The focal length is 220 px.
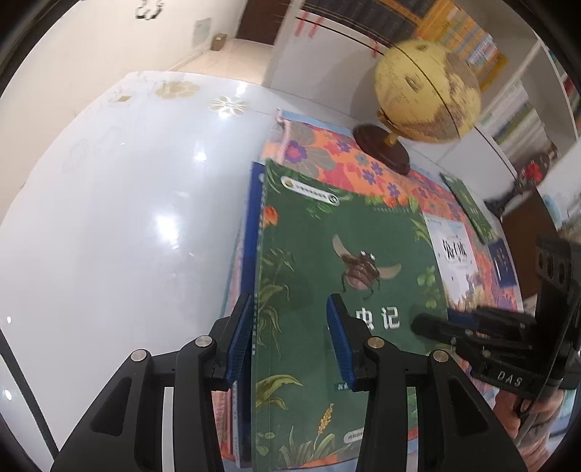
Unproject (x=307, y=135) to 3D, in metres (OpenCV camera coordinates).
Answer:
(0.028, -0.158, 0.302)

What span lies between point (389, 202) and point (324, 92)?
1.098 feet

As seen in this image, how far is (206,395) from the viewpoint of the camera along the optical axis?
52 millimetres

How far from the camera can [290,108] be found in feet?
1.189

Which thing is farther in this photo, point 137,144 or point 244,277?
point 137,144

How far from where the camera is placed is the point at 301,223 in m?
0.162

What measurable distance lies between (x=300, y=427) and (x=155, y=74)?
591 mm

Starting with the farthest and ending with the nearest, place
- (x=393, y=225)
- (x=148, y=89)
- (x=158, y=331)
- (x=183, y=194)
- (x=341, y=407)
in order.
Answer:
(x=148, y=89), (x=183, y=194), (x=393, y=225), (x=158, y=331), (x=341, y=407)

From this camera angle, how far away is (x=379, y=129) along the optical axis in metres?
0.393

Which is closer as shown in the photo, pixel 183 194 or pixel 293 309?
pixel 293 309

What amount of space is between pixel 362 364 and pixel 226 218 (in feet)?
0.612

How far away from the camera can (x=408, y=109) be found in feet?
0.813

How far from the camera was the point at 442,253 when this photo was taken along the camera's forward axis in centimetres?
29.5

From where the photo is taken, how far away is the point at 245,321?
0.096m

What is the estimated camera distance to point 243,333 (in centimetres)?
8.9

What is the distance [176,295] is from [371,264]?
0.163 metres

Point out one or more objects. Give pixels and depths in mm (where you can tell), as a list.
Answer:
- globe (429, 91): 204 mm
- green book (327, 291)
- desk (109, 236): 166 mm

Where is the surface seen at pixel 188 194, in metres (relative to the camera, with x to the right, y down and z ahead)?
(-0.105, -0.050, 0.216)
